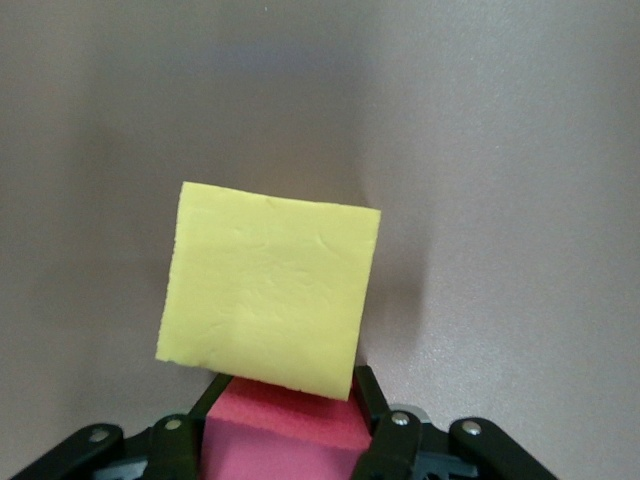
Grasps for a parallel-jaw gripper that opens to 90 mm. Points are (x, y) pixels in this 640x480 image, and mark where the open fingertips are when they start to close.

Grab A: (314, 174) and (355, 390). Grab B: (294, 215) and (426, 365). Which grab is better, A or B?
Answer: A

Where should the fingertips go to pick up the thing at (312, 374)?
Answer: [[297, 173], [354, 383]]

